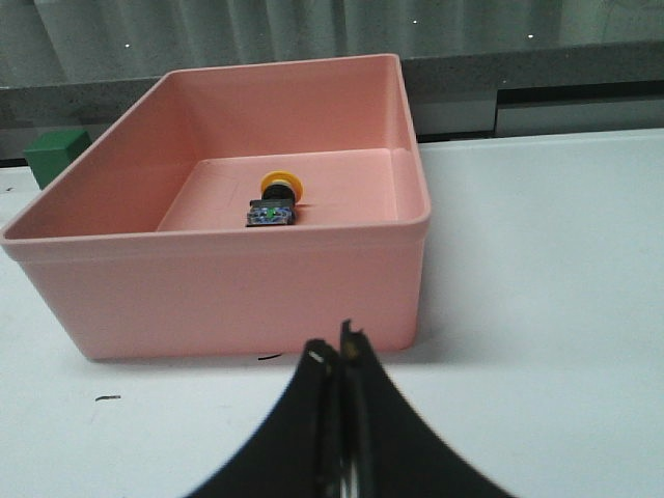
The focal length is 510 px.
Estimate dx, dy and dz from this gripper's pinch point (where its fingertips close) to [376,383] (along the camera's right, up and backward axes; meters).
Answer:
(0.005, 0.006, 0.027)

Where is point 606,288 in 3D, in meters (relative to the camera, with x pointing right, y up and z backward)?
(0.190, -0.036, -0.353)

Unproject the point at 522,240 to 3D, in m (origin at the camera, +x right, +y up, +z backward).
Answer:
(0.154, -0.003, -0.408)

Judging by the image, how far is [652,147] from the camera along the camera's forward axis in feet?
1.690

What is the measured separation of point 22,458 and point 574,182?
47.0 centimetres

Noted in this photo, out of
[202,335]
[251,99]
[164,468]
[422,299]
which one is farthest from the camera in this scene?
[251,99]

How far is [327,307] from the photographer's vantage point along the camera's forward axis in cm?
29.5

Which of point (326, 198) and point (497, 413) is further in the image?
point (326, 198)

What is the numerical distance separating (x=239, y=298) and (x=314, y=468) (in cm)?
23.2

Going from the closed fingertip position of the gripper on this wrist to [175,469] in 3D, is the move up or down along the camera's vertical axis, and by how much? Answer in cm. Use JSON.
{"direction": "down", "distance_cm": 8.9}

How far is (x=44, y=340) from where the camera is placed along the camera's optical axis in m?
0.360

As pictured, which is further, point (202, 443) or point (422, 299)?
point (422, 299)

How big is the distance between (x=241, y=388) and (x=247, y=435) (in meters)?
0.033

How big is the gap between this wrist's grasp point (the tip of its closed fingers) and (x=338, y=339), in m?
0.198

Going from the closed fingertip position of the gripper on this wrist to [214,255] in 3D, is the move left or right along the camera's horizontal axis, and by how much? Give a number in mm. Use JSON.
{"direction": "left", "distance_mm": 64}

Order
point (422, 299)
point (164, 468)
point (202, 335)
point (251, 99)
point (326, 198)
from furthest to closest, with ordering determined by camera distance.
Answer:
point (251, 99), point (326, 198), point (422, 299), point (202, 335), point (164, 468)

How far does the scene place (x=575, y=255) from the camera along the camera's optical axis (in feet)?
1.266

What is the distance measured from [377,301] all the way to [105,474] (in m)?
0.170

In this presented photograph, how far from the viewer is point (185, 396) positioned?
0.306 m

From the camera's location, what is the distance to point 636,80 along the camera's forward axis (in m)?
0.521

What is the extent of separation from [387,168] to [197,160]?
0.212 meters

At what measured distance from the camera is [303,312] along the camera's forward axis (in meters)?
0.299

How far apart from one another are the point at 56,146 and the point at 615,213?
20.96 inches

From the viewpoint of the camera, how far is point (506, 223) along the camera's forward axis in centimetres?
42.9

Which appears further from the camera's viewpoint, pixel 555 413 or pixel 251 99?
pixel 251 99

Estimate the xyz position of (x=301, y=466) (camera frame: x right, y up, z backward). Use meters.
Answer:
(-0.004, -0.030, -0.067)

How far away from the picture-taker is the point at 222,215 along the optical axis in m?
0.475
